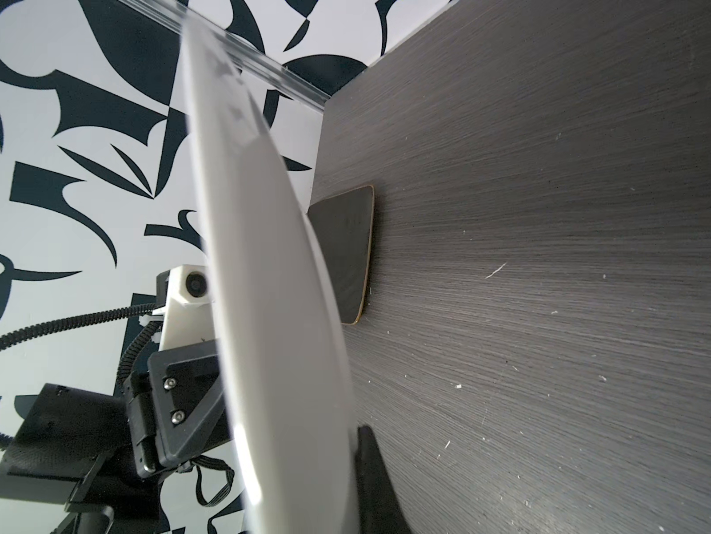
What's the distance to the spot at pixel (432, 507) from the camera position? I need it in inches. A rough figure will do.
12 inches, roughly.

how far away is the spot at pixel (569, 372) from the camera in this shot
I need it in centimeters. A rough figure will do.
24 centimeters or so.

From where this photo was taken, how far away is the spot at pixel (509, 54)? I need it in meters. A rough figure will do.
It's roughly 0.33 meters from the lens.

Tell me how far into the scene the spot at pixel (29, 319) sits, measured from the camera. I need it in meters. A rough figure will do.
Close to 0.44 meters.

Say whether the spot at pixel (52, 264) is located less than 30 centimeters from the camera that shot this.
nope

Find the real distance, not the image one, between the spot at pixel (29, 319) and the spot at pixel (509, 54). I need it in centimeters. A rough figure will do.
It comes to 74 centimeters.

